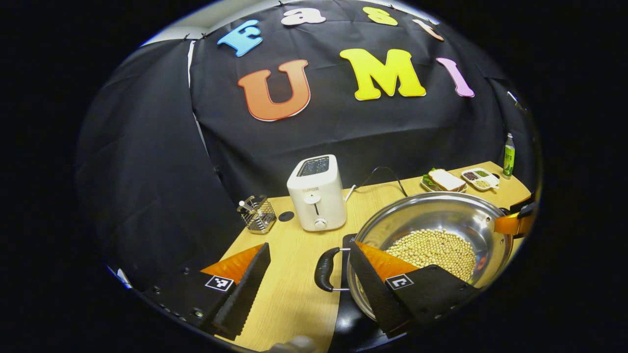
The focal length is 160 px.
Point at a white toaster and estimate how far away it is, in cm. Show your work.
Location: (316, 193)
Edges: (292, 199), (342, 189)
Size in pixels = √((342 − 292)² + (199 − 189)²) = 51 px
True size ≈ 11.5 cm
Depth = focal length × true size ÷ size in pixels = 160 × 11.5 ÷ 51 = 36.1 cm
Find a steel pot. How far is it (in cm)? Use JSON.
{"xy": [441, 216], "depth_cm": 21.9}
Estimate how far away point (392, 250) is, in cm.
21.7
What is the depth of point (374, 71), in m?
0.46
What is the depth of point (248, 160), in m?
0.63
